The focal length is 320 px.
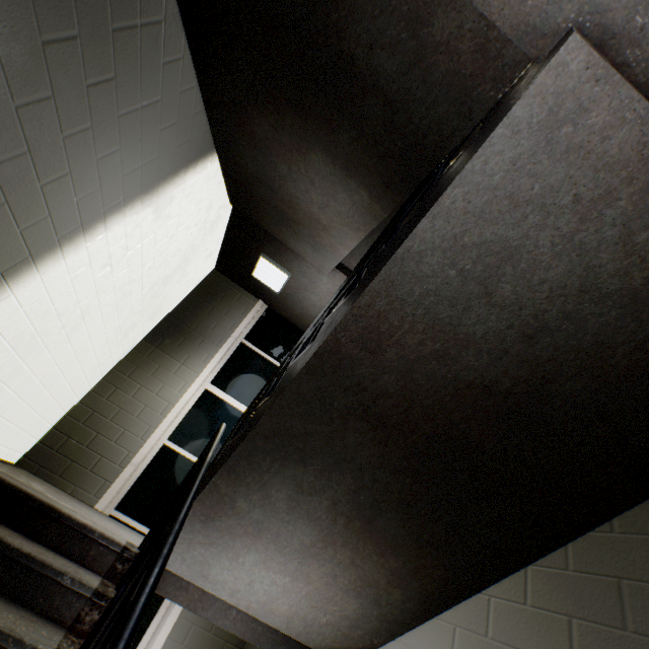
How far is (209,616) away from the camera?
2205 millimetres

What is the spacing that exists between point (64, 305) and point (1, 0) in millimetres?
1808

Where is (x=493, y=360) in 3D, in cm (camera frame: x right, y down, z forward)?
(63, 13, 122)

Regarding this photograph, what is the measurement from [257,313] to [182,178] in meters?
2.95

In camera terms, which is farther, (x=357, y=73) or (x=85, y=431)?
(x=85, y=431)

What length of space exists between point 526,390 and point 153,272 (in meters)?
3.39

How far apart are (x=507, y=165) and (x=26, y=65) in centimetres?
176

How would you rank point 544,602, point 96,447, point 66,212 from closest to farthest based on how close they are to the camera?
point 544,602
point 66,212
point 96,447

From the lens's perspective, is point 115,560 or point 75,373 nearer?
point 115,560

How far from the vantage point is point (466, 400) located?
1.29 meters

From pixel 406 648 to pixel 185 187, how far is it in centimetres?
363

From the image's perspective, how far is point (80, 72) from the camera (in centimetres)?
141

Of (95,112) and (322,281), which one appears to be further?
(322,281)

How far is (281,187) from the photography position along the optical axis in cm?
275

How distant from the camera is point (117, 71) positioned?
156 cm

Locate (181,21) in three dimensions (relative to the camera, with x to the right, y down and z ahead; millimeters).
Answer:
(-756, -1594, 1709)

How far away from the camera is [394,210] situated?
12.7ft

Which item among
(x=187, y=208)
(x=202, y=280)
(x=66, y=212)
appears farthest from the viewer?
(x=202, y=280)

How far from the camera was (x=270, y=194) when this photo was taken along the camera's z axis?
9.94 ft

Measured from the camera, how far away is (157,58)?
1.72 meters

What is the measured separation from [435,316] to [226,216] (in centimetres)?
377

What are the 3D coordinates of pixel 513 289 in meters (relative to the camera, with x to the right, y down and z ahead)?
(0.65, -0.12, 1.11)

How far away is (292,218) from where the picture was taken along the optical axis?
3230 millimetres
